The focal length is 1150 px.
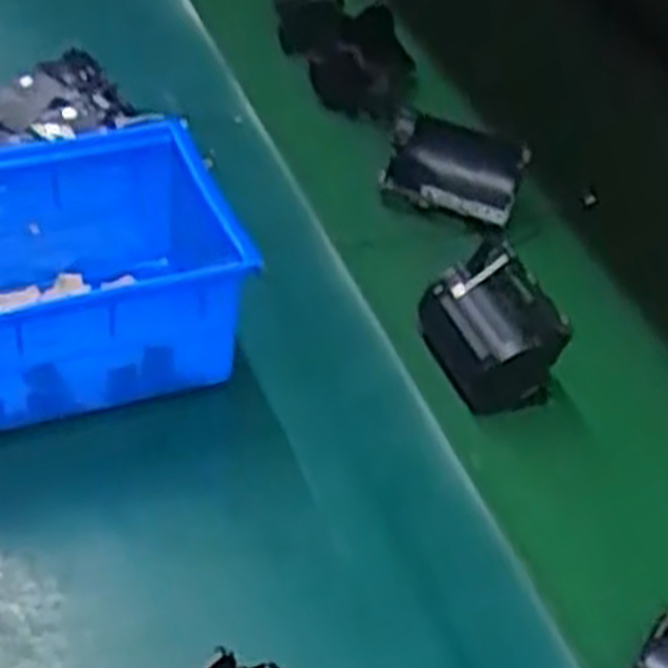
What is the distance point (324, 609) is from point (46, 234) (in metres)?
0.221

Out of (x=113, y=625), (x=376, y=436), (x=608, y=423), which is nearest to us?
(x=113, y=625)

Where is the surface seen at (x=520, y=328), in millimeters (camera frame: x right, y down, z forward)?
(81, -2, 511)

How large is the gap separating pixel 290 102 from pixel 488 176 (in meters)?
0.144

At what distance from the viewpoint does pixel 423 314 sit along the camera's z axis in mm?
544

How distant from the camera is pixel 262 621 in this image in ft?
1.376

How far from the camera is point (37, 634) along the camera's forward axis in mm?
402

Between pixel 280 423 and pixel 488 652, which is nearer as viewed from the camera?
pixel 488 652

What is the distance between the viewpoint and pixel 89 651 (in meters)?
0.399

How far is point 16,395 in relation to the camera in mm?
461

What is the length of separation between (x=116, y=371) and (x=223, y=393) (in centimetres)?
5.2

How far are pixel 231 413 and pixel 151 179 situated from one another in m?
0.115

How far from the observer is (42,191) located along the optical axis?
1.691 feet

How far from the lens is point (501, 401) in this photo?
520mm

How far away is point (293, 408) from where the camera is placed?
49.3cm

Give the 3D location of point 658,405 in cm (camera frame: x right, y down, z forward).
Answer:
(15.9, 3.6, 57.9)

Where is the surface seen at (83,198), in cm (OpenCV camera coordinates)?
(-11.3, -6.1, 52.5)

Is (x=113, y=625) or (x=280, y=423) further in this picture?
(x=280, y=423)

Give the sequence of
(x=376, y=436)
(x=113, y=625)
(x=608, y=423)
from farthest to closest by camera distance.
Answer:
(x=608, y=423)
(x=376, y=436)
(x=113, y=625)

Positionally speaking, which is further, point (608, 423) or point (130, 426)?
point (608, 423)

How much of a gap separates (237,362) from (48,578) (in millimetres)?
136

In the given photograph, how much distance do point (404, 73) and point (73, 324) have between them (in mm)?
322

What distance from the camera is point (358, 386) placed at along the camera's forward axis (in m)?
0.496
